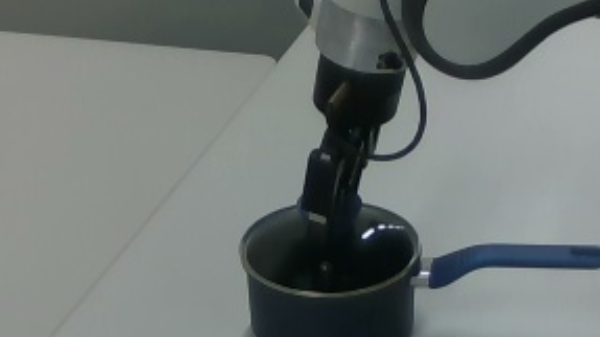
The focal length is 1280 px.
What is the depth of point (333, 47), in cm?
103.4
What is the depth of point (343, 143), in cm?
108.3
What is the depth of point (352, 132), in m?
1.085
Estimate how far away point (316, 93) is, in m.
1.082
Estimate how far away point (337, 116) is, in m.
1.072
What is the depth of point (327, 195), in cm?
108.5
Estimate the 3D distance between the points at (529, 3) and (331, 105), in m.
0.231
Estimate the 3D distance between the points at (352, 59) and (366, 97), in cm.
3.9
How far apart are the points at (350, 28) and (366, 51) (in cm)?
2.3
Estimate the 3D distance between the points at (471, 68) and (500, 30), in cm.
3.9
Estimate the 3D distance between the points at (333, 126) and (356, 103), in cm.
3.1
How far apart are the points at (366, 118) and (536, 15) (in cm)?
21.5
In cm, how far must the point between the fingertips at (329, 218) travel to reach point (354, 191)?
3.9
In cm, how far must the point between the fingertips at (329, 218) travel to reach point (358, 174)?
4.9
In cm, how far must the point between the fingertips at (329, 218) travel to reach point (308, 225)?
5.3
